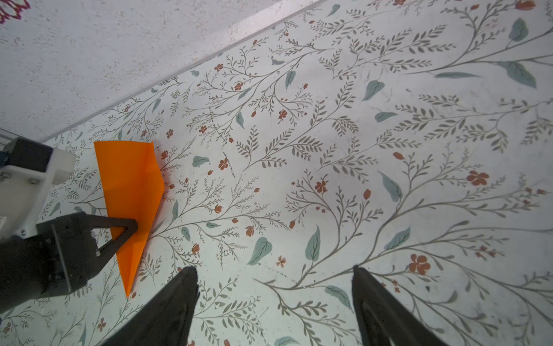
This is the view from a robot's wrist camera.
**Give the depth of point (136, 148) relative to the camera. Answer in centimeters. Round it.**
Point (136, 148) sits 29 cm from the camera.

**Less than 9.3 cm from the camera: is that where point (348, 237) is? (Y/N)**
N

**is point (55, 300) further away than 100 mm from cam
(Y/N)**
Y

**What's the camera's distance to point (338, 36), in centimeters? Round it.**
Point (338, 36) has a depth from the camera of 29 cm.

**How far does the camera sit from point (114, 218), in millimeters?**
The distance from the camera to point (114, 218) is 245 mm.

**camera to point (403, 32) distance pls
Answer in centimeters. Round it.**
The z-distance from the camera to point (403, 32) is 25 cm.

